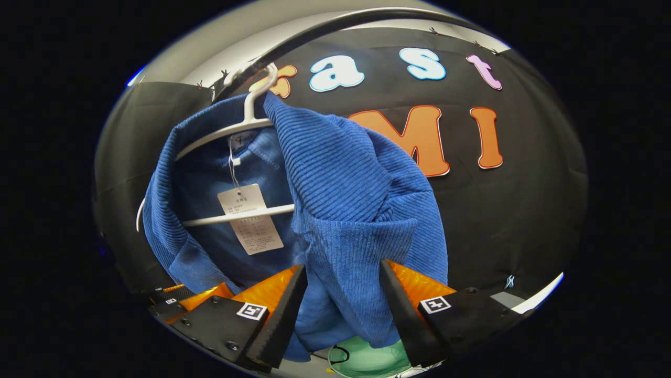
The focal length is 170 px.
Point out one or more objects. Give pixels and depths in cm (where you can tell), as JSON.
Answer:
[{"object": "hanger", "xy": [247, 123]}, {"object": "green laundry hamper", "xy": [366, 361]}, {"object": "jacket", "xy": [356, 200], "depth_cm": 13.3}, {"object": "paper tag", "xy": [252, 217], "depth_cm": 15.8}]

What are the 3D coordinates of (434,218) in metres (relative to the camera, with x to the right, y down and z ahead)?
(0.109, 0.032, 0.163)

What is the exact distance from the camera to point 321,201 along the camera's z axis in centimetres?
12.5

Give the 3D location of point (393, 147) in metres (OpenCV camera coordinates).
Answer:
(0.064, -0.058, 0.175)

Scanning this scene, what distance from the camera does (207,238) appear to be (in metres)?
0.154

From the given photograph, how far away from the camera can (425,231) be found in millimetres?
158

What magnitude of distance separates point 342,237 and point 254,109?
0.533 feet

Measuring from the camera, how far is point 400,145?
0.610m

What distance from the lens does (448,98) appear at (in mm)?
499

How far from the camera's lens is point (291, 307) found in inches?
3.33

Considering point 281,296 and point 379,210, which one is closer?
point 281,296

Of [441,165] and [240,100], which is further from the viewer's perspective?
[441,165]

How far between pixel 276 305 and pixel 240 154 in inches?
6.05

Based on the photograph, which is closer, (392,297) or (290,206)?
(392,297)

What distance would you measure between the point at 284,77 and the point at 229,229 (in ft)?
2.875

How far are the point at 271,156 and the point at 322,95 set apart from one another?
663mm

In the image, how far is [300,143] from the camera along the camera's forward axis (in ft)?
0.410

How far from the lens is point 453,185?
1.932ft
